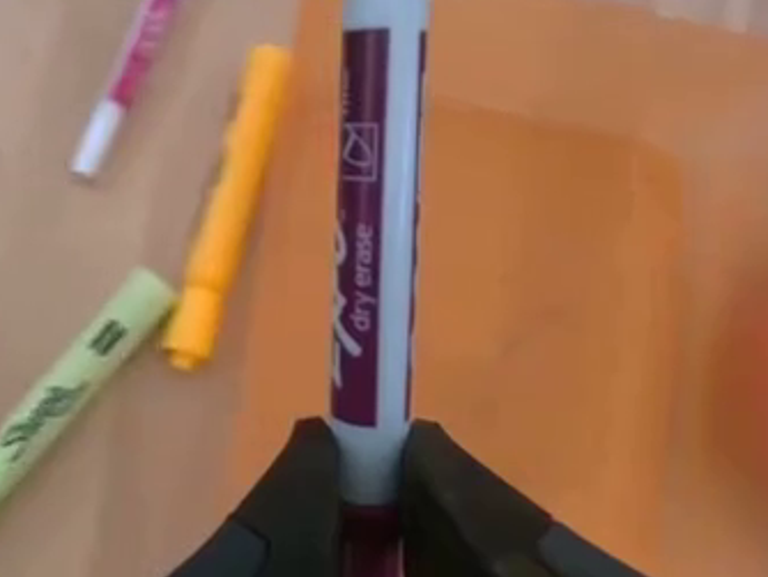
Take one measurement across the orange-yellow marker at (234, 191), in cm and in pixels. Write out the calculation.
Physical span ~ 12.2 cm
Edge pixels: (181, 369), (277, 50)
Apparent span = sqrt((277 - 181)**2 + (369 - 50)**2) = 333 px
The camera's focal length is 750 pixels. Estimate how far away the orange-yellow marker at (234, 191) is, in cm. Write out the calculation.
Distance from the camera = focal length * physical span / apparent span = 750 * 12.2 / 333 = 27.5 cm
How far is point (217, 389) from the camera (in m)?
0.274
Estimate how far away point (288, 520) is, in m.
0.074
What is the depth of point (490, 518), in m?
0.075
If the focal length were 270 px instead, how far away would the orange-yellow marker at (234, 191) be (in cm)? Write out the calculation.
Distance from the camera = focal length * physical span / apparent span = 270 * 12.2 / 333 = 9.9 cm
